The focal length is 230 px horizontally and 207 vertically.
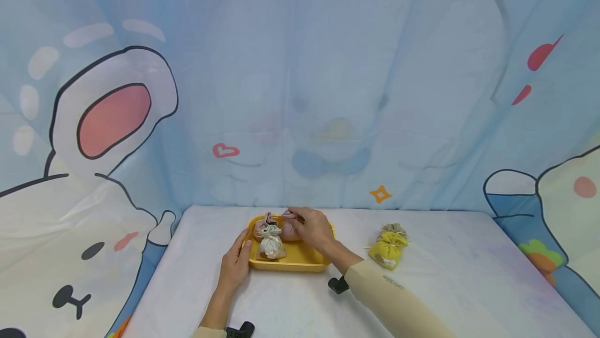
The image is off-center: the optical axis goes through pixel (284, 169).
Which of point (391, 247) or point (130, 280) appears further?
point (391, 247)

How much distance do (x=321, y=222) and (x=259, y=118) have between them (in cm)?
31.3

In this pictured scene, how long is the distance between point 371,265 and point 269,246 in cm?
25.0

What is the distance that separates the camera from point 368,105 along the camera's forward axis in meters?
0.481

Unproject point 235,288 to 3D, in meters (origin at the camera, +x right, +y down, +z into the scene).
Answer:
(-0.111, 0.302, 0.524)

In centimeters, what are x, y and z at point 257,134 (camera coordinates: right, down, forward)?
(-6.7, -9.7, 57.5)

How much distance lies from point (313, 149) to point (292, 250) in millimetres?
318

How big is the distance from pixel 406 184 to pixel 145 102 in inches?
27.93

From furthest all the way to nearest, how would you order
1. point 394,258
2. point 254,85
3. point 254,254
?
point 254,254
point 394,258
point 254,85

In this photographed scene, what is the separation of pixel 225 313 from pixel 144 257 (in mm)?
256

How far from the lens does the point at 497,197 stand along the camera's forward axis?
733 mm

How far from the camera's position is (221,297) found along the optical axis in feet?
1.619

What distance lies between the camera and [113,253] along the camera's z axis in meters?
0.480

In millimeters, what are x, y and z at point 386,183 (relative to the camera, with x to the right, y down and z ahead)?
(304, 47, 683)

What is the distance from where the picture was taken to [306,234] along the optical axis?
54.4 centimetres

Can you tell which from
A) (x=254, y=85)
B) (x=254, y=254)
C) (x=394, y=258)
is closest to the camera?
(x=254, y=85)

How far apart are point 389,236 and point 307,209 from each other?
0.229 metres

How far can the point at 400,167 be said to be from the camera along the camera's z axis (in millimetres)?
624

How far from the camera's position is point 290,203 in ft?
2.550

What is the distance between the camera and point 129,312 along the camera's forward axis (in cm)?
50.0

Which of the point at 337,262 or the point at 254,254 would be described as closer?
the point at 337,262

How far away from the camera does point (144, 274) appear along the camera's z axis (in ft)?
1.850
